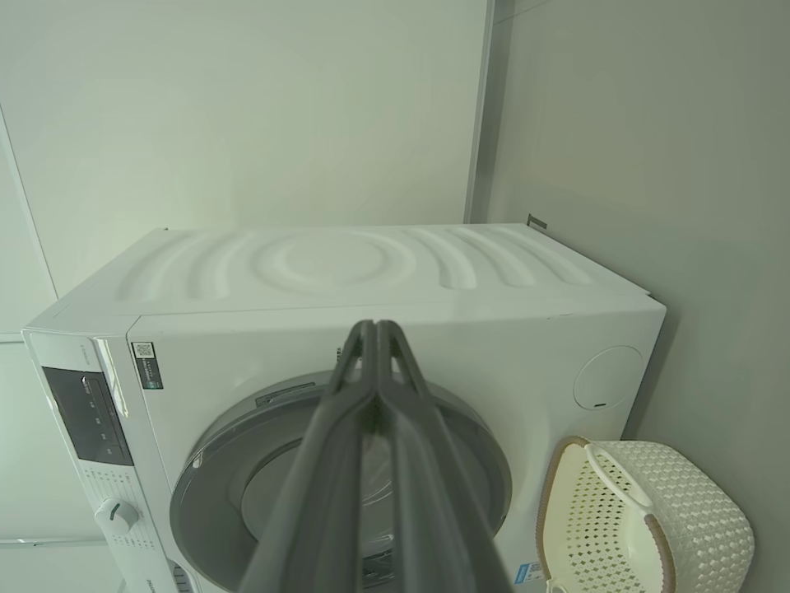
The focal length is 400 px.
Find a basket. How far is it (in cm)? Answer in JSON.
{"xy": [605, 548], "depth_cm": 62.5}
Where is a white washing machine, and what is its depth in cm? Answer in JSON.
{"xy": [184, 348], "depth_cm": 48.3}
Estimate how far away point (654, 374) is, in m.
0.566
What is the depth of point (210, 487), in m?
0.534
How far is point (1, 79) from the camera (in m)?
0.850
